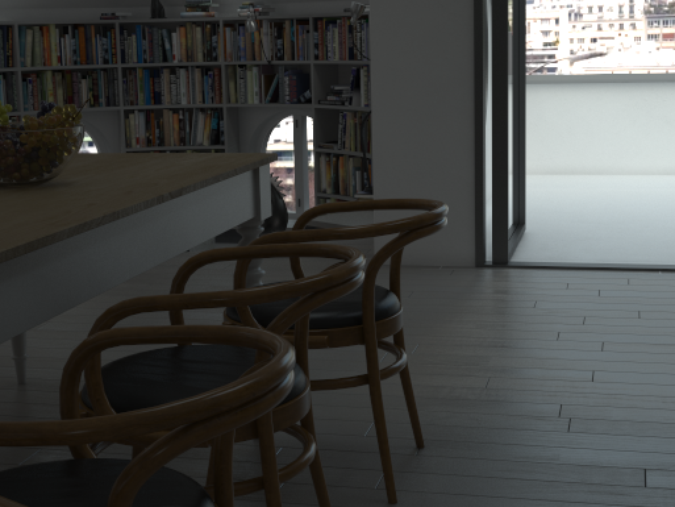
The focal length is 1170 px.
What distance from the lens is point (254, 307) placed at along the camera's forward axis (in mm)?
2997

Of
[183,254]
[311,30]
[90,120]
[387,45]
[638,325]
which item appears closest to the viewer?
[638,325]

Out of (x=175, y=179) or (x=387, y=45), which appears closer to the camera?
(x=175, y=179)

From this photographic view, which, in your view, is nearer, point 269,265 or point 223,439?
point 223,439

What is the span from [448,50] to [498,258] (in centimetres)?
107

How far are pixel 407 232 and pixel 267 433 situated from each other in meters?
0.80

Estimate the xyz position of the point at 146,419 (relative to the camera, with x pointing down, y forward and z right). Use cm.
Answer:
(20, 143, -23)

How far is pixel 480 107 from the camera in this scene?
574 cm

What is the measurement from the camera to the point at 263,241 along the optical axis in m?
2.86

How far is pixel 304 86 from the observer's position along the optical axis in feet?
34.0

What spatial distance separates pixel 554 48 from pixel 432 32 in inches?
682

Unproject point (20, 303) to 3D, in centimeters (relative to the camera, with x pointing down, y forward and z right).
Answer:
(10, 228, -62)

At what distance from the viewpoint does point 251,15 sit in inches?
394

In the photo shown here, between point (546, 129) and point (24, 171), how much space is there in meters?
7.13

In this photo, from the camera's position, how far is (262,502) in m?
2.99

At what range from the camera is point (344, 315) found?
293 cm

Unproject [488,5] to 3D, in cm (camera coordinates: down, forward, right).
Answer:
(-171, 800, 104)

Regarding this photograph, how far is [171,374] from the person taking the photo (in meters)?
2.40

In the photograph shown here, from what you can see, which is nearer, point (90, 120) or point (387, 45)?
point (387, 45)

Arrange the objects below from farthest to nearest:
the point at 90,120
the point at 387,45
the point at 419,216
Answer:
1. the point at 90,120
2. the point at 387,45
3. the point at 419,216

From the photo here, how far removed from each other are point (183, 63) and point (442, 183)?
5234 mm

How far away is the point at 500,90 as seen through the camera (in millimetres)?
5743

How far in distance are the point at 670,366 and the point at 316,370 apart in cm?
124
